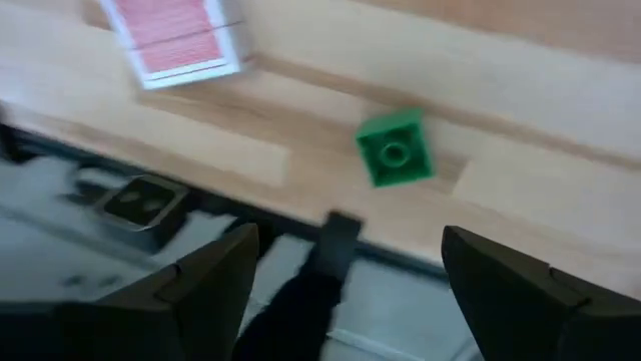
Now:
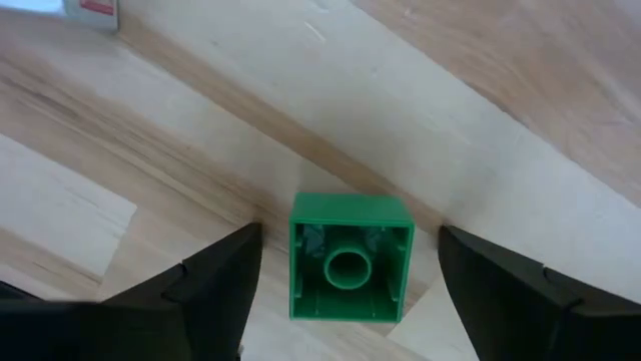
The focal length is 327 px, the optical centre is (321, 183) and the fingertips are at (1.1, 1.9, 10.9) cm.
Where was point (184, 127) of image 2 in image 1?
[301, 102]
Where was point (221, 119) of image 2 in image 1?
[319, 92]
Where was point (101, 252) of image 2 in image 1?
[276, 174]
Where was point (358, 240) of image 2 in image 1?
[399, 137]
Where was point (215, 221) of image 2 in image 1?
[328, 146]
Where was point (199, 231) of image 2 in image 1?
[322, 153]
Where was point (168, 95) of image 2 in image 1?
[290, 88]
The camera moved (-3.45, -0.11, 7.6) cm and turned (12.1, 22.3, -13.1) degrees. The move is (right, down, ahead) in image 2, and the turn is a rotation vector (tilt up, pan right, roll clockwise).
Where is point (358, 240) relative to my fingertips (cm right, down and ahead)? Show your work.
In image 1: (399, 137)
Lens distortion: small
Corrected for the turn = (399, 137) rotated by (-12.1, -22.3, 13.1) degrees = (271, 211)
Parallax in x = 271 - 358 = -87 px
Pixels from centre = 271 - 321 = -50 px
Depth = (focal length * move right - pixels from centre * move ahead) / parallax = (327 * (-3.45) - (-50) * 7.6) / (-87) = (-1128.15 - (-380)) / (-87) = -748.15 / (-87) = 8.6 cm
Right of the camera = (x - centre x) * depth / focal length = (358 - 321) * 8.6 / 327 = 1.0 cm
Down from the camera = (y - centre y) * depth / focal length = (240 - 183) * 8.6 / 327 = 1.5 cm
From the fingertips = (right, down, depth) - fingertips = (1.0, 1.5, 8.6) - (1.1, 1.9, 10.9) = (-0.1, -0.4, -2.3) cm
Between the fingers? maybe
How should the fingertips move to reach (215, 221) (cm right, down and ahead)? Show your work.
In image 1: (328, 146)
Lens distortion: small
Corrected for the turn = (328, 146) rotated by (-12.1, -22.3, 13.1) degrees = (197, 203)
Parallax in x = 197 - 215 = -18 px
Pixels from centre = 197 - 321 = -124 px
Depth = (focal length * move right - pixels from centre * move ahead) / parallax = (327 * (-3.45) - (-124) * 7.6) / (-18) = (-1128.15 - (-942.4)) / (-18) = -185.75 / (-18) = 10.3 cm
Right of the camera = (x - centre x) * depth / focal length = (215 - 321) * 10.3 / 327 = -3.3 cm
Down from the camera = (y - centre y) * depth / focal length = (221 - 183) * 10.3 / 327 = 1.2 cm
From the fingertips = (right, down, depth) - fingertips = (-3.3, 1.2, 10.3) - (1.1, 1.9, 10.9) = (-4.4, -0.7, -0.6) cm
Between the fingers? maybe
